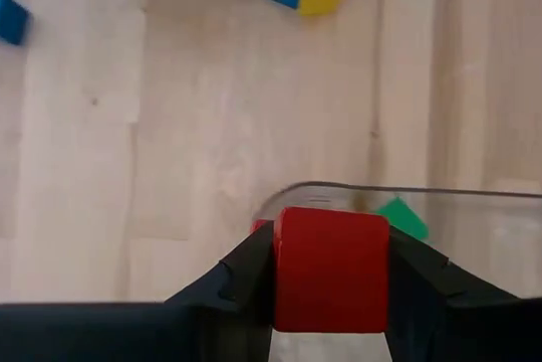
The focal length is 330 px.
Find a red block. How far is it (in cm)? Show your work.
Position in the image: (331, 242)
Edge pixels: (329, 332), (332, 211)
Span in the image = √((332 - 329)² + (332 - 211)²) = 121 px
Real span ≈ 2.9 cm
Depth = focal length × real span / span in the image = 330 × 2.9 / 121 = 7.9 cm
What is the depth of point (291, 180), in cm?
26.1
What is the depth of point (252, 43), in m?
0.262
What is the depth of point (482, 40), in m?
0.268
